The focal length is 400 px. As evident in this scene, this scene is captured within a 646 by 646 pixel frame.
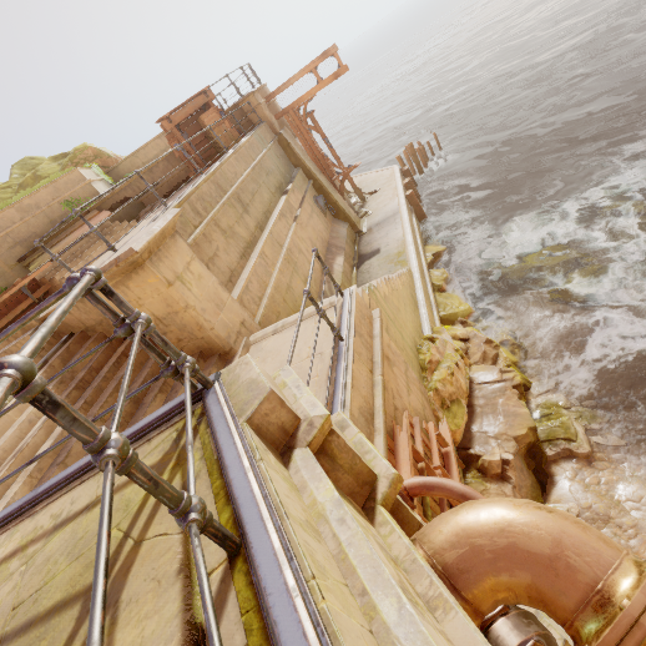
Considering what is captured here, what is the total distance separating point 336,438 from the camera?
2.37 meters

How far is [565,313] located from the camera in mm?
10277

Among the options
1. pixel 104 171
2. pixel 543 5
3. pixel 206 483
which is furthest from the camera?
pixel 543 5

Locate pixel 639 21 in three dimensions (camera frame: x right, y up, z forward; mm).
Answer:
(19578, 18695, 22999)

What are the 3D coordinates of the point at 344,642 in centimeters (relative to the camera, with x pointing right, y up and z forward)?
(6, -83, 111)

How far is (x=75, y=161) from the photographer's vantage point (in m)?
17.7

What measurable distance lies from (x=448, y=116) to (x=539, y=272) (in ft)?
82.0

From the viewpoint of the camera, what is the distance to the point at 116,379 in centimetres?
657

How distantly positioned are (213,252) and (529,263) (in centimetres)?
984

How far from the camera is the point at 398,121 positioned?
39.7 meters

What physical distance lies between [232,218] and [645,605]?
9766 millimetres

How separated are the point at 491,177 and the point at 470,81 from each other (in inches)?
882

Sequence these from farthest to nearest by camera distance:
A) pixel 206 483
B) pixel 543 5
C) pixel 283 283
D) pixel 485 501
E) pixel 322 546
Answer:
pixel 543 5, pixel 283 283, pixel 485 501, pixel 206 483, pixel 322 546

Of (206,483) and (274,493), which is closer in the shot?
(274,493)

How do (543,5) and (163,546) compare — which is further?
(543,5)

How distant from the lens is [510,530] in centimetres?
224

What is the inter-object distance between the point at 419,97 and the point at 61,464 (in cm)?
4789

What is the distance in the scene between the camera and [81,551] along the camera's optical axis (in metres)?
2.13

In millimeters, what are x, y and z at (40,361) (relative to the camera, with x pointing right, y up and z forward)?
(-4984, -635, 7201)

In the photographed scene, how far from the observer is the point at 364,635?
1282 millimetres

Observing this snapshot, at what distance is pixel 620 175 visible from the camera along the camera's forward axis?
45.7 ft

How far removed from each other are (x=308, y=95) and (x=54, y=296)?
15.8 m

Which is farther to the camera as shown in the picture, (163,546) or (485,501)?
(485,501)
